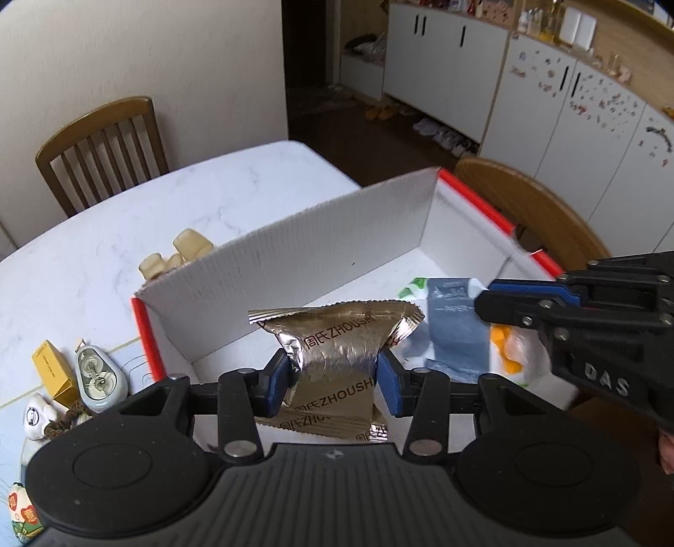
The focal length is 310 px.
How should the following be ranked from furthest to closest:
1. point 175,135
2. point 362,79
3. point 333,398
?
1. point 362,79
2. point 175,135
3. point 333,398

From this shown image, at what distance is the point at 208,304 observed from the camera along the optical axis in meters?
0.23

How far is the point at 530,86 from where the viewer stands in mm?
1211

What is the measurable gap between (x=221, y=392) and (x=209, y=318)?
0.552ft

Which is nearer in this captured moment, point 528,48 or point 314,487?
point 314,487

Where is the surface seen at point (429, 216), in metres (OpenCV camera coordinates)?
(0.100, -0.067, 0.320)

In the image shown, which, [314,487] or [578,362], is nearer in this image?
[314,487]

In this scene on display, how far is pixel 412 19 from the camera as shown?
5.170 feet

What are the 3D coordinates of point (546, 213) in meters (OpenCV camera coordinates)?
(0.336, -0.106, 0.413)

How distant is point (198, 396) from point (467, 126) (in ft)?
7.08

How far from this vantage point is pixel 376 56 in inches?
82.18

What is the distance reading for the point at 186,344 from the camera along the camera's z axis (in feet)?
0.79

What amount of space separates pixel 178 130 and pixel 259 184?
33.02 inches

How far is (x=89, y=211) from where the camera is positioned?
0.41 meters

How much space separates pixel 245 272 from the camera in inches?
9.16

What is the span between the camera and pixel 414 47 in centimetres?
171.9

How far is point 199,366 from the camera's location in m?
0.26

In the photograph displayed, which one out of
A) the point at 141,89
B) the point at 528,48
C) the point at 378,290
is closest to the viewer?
the point at 378,290

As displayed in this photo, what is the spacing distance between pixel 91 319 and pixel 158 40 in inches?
38.26

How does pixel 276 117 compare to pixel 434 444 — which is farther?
pixel 276 117

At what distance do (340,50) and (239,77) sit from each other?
2.00 meters

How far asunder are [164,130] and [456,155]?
177.4 cm

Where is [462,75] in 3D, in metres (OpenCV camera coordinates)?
(0.799, -1.279, 1.554)
